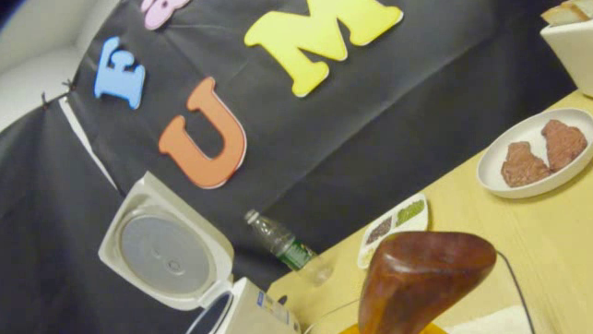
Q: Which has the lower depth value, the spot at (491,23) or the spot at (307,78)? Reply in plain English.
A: It looks like the spot at (491,23) is nearer.
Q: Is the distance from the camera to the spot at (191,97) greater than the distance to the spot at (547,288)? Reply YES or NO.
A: YES
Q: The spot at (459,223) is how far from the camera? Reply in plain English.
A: I'd say 37.7 cm.
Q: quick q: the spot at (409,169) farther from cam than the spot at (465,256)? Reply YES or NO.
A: YES
